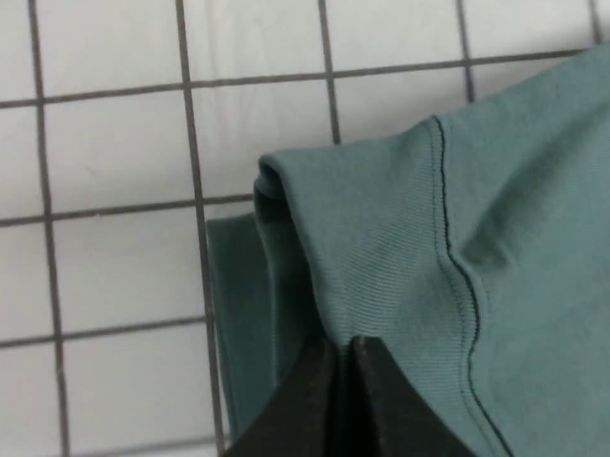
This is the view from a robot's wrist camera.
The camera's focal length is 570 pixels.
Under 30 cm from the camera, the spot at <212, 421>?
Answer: Yes.
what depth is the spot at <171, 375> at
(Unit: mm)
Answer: Approx. 183 mm.
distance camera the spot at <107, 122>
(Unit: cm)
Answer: Approx. 19.2 cm.
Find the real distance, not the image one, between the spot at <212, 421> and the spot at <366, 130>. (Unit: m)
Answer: Approx. 0.107 m.
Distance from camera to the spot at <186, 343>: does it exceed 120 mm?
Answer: Yes.
